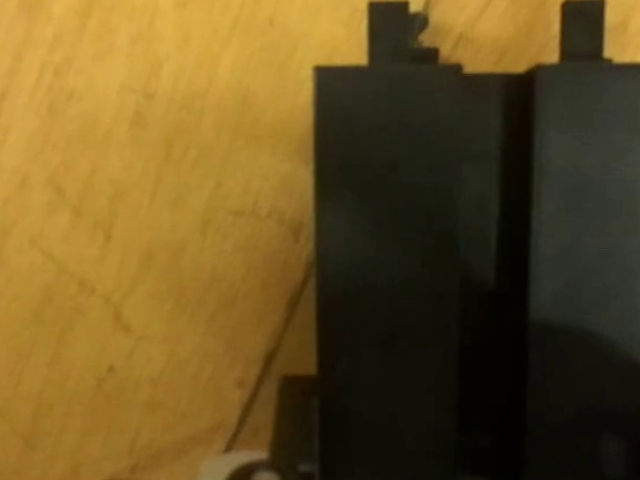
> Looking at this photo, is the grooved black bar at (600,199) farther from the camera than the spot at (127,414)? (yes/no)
no
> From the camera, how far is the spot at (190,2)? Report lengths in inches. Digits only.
6.9
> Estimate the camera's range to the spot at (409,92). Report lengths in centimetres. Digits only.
14.7
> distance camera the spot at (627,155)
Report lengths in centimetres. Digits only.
14.9
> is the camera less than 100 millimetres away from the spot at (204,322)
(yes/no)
no
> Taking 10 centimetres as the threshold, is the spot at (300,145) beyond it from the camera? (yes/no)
yes
